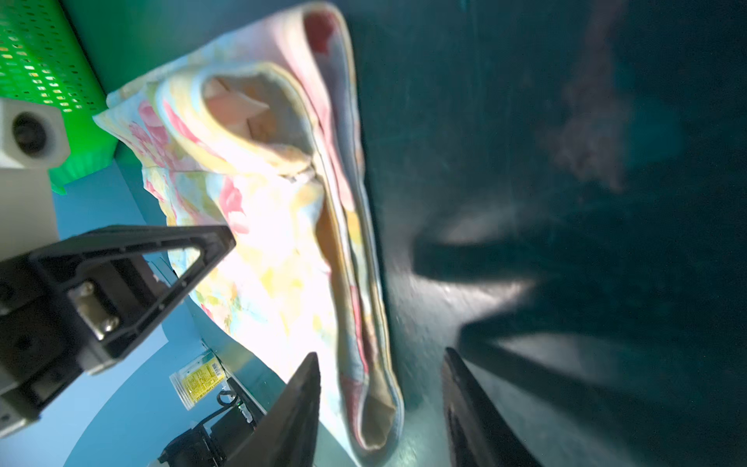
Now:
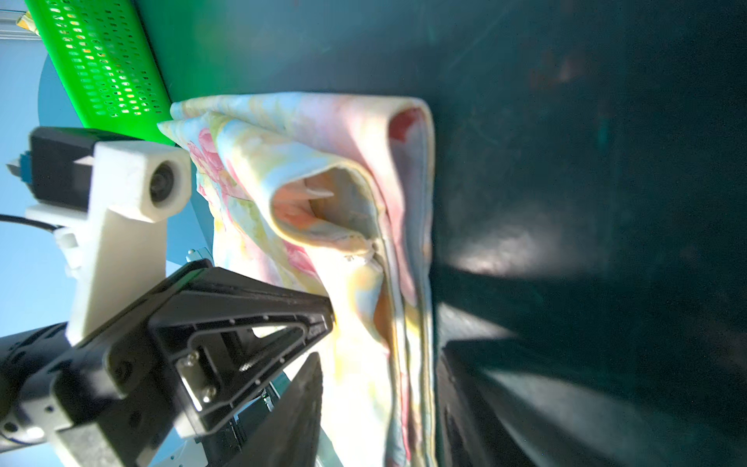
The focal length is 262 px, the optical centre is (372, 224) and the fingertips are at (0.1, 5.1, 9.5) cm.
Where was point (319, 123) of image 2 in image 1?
[252, 46]
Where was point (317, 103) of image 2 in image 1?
[248, 28]
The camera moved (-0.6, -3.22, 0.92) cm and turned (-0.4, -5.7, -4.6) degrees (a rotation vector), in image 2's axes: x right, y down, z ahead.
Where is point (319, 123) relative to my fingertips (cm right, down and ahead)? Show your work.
Match in image 1: (252, 46)
Lens distortion: small
Corrected for the turn = (252, 46) rotated by (0.4, 5.7, 4.6) degrees = (296, 42)
Disparity in y = 42 - 123 = -81 px
Pixels from centre = 42 - 224 = -182 px
Depth = (focal length * move down - pixels from centre * move ahead) / disparity = (262 * (-3.22) - (-182) * 0.92) / (-81) = (-843.64 - (-167.44)) / (-81) = -676.2 / (-81) = 8.3 cm
Right of the camera ~ -1.7 cm
Down from the camera ~ -3.0 cm
Offset = (right, down, depth) - fingertips = (-1.7, -3.0, 8.3) - (0.1, 5.1, 9.5) = (-1.8, -8.1, -1.2) cm
Between the fingers? no
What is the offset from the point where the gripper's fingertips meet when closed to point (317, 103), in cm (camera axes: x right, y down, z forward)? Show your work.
Match in image 1: (248, 28)
Lens distortion: small
Corrected for the turn = (248, 28) rotated by (0.4, 5.7, 4.6) degrees = (293, 25)
Disparity in y = 25 - 103 = -78 px
Pixels from centre = 25 - 224 = -199 px
Depth = (focal length * move down - pixels from centre * move ahead) / disparity = (262 * (-3.22) - (-199) * 0.92) / (-78) = (-843.64 - (-183.08)) / (-78) = -660.56 / (-78) = 8.5 cm
Right of the camera ~ -1.8 cm
Down from the camera ~ -3.6 cm
Offset = (right, down, depth) - fingertips = (-1.8, -3.6, 8.5) - (0.1, 5.1, 9.5) = (-1.9, -8.7, -1.0) cm
Between the fingers? no
